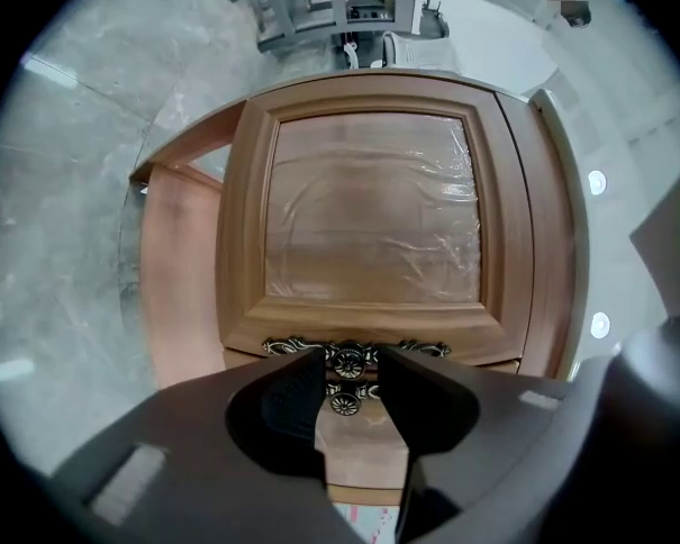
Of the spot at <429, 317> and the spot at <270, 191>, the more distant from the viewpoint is the spot at <270, 191>.
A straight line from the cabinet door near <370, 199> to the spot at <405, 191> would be 0.027 metres long.
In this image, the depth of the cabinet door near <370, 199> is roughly 0.116 metres.
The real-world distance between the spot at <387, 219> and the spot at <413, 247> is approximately 0.027 metres.
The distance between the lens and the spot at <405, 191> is 0.112 metres.
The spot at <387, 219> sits 0.114 metres from the camera.
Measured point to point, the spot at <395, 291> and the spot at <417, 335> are 0.036 metres apart.
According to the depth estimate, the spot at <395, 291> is 0.114 metres from the camera.
